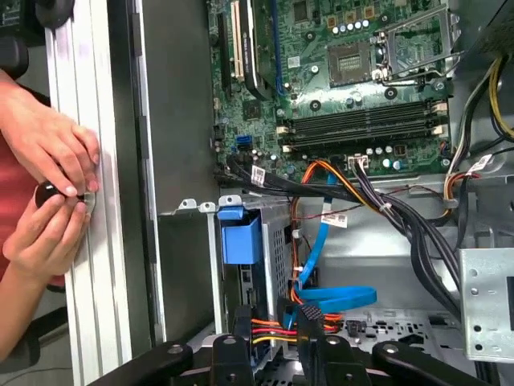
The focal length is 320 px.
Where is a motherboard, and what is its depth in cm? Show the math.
Location: (336, 80)
Edge pixels: (214, 90), (451, 90)
Size in the image = 451 - 214 = 237 px
True size ≈ 25.2 cm
Depth = focal length · true size / size in the image = 320 · 25.2 / 237 = 34.0 cm
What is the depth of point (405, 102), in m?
0.31
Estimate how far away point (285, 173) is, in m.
0.35
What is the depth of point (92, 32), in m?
0.47
